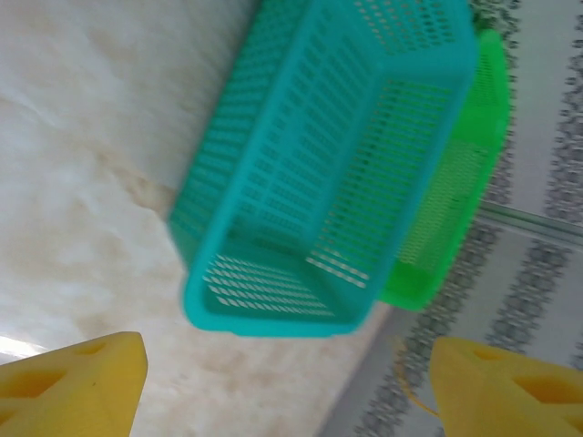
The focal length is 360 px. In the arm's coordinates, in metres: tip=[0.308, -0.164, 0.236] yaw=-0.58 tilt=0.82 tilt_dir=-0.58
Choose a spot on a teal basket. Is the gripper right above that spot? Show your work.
Teal basket: at (344, 93)
Spot straight below the gripper: (37, 170)
Error right in the image ≈ 0.317 m
Error up in the image ≈ 0.024 m
Image right, in the arm's axes = (cos(yaw), sin(yaw)) = (cos(-0.58), sin(-0.58)) = (0.836, -0.548)
Image up, in the arm's axes = (-sin(yaw), cos(yaw)) = (0.548, 0.836)
Move = error right * image right + error up * image up = 0.317 * (0.836, -0.548) + 0.024 * (0.548, 0.836) = (0.278, -0.154) m
New position = tip + move = (0.308, -0.164) + (0.278, -0.154) = (0.586, -0.318) m
Distance to move = sqrt(0.278^2 + (-0.154)^2) = 0.318 m
Lined up (within 0.02 m)? 0.318 >= 0.02, so no
